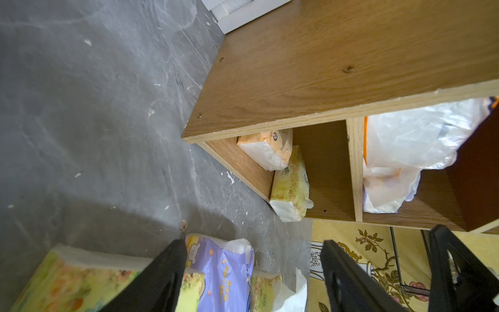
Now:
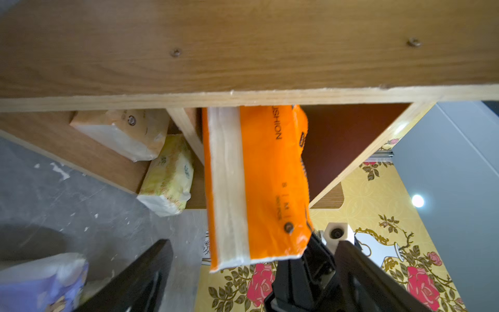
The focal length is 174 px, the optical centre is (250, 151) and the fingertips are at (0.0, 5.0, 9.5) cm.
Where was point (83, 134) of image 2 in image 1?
[242, 150]
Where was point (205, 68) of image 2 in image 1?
[390, 75]
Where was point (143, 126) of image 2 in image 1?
[281, 141]
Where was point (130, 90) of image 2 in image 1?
[320, 109]
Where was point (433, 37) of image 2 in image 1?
out of view
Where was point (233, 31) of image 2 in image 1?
[407, 32]
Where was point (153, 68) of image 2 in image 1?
[333, 87]
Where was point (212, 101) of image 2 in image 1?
[405, 104]
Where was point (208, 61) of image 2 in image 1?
[390, 68]
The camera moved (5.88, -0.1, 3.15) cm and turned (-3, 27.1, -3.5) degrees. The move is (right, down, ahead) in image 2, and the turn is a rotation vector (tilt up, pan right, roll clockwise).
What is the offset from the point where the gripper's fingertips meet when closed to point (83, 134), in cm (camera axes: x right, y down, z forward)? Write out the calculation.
In image 1: (242, 150)
Lens distortion: small
Without the rotation = (242, 150) rotated by (3, -27.1, 3.5) degrees = (151, 136)
Parallax in x = 151 - 83 = 68 px
Pixels from centre = 151 - 250 = -99 px
Depth = (focal length × move right - pixels from centre × move ahead) / parallax = (174 × 5.88 - (-99) × 3.15) / 68 = (1023.12 - (-311.85)) / 68 = 1334.97 / 68 = 19.6 cm
Right of the camera = (x - centre x) × depth / focal length = (83 - 250) × 19.6 / 174 = -18.8 cm
Down from the camera = (y - centre y) × depth / focal length = (134 - 151) × 19.6 / 174 = -1.9 cm
Offset = (right, down, depth) - fingertips = (-18.8, -1.9, 19.6) - (0.0, 5.0, 9.5) = (-18.8, -6.9, 10.1) cm
Between the fingers? no
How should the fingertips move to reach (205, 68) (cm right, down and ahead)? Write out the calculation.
In image 1: (390, 75)
Lens distortion: small
Without the rotation = (390, 75) rotated by (3, -27.1, 3.5) degrees = (291, 86)
Parallax in x = 291 - 205 = 86 px
Pixels from centre = 291 - 250 = 41 px
Depth = (focal length × move right - pixels from centre × move ahead) / parallax = (174 × 5.88 - 41 × 3.15) / 86 = (1023.12 - 129.15) / 86 = 893.97 / 86 = 10.4 cm
Right of the camera ≈ -2.7 cm
Down from the camera ≈ -4.6 cm
Offset = (right, down, depth) - fingertips = (-2.7, -4.6, 10.4) - (0.0, 5.0, 9.5) = (-2.7, -9.6, 0.9) cm
Between the fingers? no
